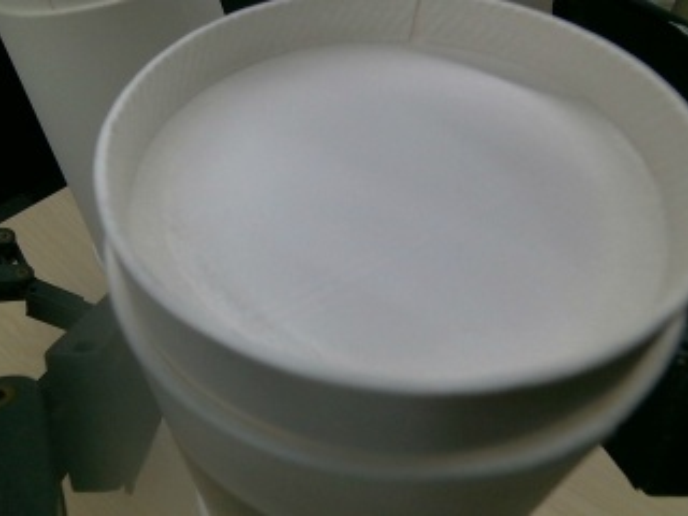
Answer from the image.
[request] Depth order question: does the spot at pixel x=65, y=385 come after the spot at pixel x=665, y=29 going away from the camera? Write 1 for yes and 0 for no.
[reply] 0
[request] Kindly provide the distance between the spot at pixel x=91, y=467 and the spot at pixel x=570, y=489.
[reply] roughly 37.7 cm
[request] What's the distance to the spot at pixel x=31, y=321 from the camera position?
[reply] roughly 45.9 cm
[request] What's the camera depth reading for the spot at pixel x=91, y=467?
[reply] roughly 6.4 cm
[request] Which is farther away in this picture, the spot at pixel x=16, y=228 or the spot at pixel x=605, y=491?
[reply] the spot at pixel x=16, y=228
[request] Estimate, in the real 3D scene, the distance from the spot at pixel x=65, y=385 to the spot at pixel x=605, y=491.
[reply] roughly 39.9 cm
